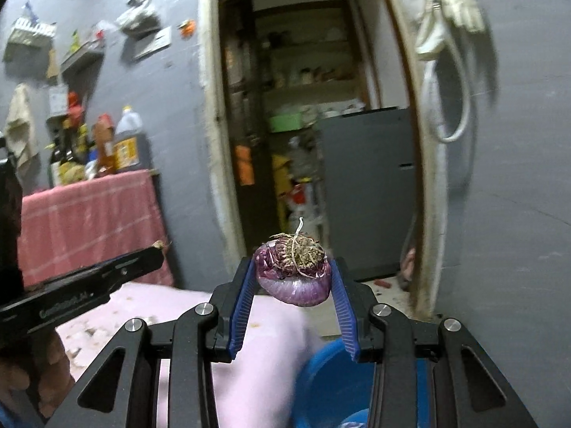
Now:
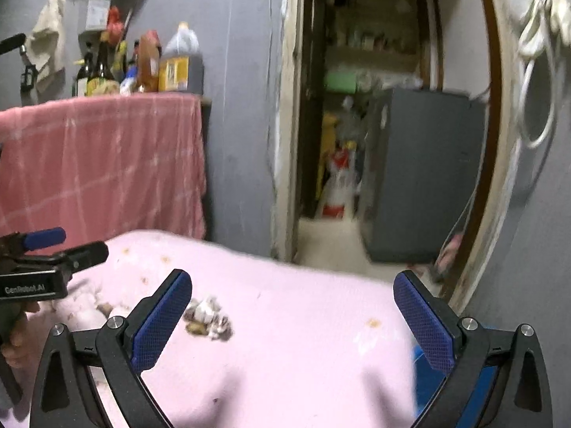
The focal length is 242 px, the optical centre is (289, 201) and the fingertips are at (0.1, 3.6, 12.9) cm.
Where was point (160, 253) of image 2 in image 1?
[126, 296]
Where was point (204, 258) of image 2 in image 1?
[155, 296]
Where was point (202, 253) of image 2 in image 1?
[155, 293]
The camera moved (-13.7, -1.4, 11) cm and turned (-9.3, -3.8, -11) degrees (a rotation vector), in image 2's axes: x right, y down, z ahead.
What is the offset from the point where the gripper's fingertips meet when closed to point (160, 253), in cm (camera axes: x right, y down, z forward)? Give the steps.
In image 1: (126, 296)
Lens distortion: too large to triangulate
Depth ≈ 30.5 cm
Right of the camera ≈ -18.4 cm
Down from the camera ≈ 7.4 cm
From the fingertips = (right, down, depth) - fingertips = (-18.4, 7.4, 30.5) - (0.1, 3.6, 12.9) = (-18.5, 3.8, 17.6) cm
If I closed now, would that point be between the fingertips? no
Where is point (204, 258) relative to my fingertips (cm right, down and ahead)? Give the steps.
In image 1: (155, 296)
Lens distortion: too large to triangulate
Depth ≈ 31.7 cm
Right of the camera ≈ -11.9 cm
Down from the camera ≈ 8.1 cm
From the fingertips = (right, down, depth) - fingertips = (-11.9, 8.1, 31.7) - (0.1, 3.6, 12.9) = (-12.0, 4.5, 18.8) cm
If I closed now, would that point be between the fingertips? no
